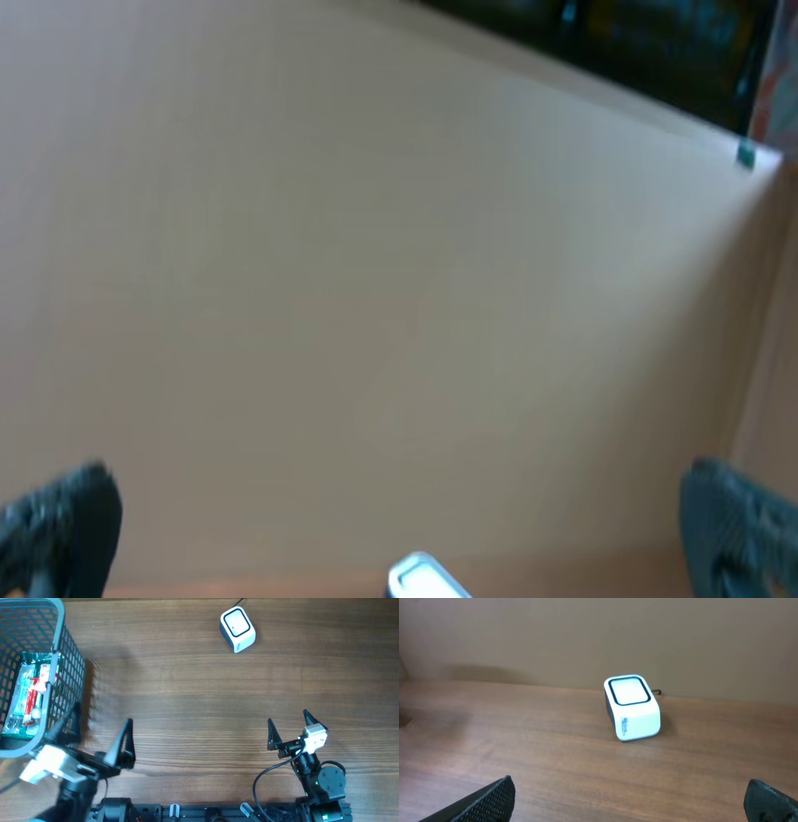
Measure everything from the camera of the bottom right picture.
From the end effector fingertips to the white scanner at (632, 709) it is 350 millimetres.
